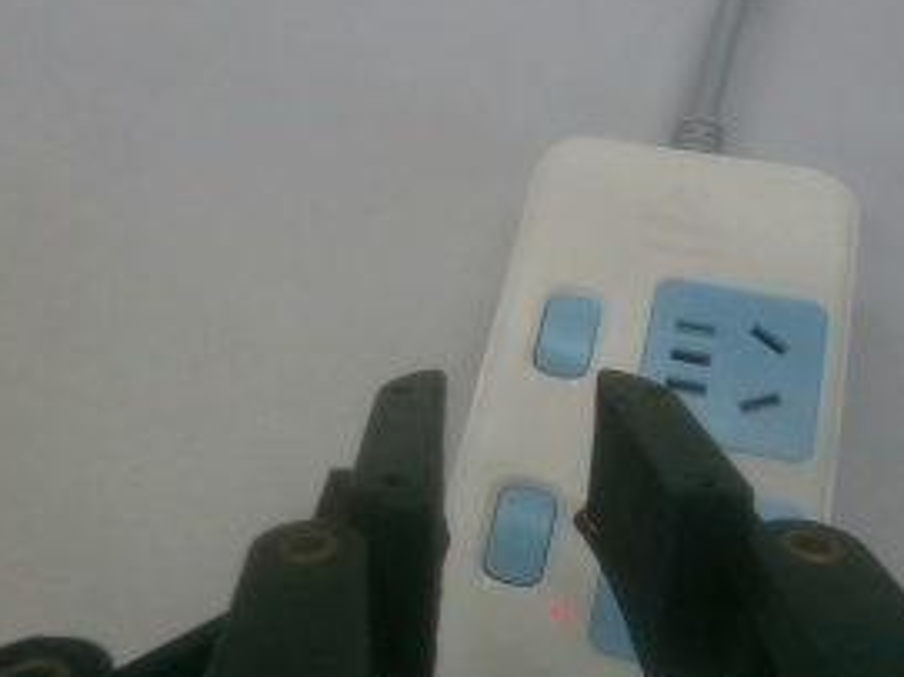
Suppose the white power strip located at (x=682, y=245) moved straight down the image without any sideways drift. Would it end up in the left half of the frame? Answer in JSON.
Answer: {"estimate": "no"}
Moving a pointer leftward across the image, is the white power strip located at (x=682, y=245) reached after the small blue switches located at (x=518, y=535)? Answer in JSON.
Answer: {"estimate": "no"}
